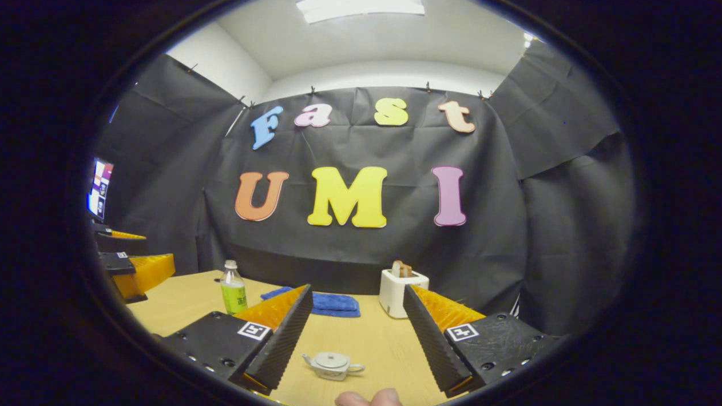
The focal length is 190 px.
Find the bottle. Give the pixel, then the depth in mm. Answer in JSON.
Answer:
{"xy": [233, 288], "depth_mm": 282}

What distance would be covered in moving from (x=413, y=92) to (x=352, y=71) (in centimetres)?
135.8

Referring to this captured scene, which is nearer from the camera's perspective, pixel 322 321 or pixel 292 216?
pixel 322 321

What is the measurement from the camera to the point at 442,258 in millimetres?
711

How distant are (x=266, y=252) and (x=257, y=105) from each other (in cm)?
125.6

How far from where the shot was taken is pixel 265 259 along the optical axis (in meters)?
0.714

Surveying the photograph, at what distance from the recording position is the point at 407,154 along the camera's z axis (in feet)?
2.758

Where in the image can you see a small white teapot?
(331, 364)

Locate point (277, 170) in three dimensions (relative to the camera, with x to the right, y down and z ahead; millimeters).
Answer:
(-432, -195, 858)

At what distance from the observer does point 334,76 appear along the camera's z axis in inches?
69.03

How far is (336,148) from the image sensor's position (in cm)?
87.7

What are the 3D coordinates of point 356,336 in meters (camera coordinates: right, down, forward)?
(-0.013, 0.411, 0.368)

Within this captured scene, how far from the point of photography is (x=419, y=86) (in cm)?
111.5

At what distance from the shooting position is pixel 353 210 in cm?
78.9

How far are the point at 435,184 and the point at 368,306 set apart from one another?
645 mm

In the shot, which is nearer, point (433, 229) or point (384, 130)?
point (433, 229)

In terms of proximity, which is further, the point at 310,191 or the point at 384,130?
the point at 384,130

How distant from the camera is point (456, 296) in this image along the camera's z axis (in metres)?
0.658

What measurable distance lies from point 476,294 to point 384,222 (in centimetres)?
60.9
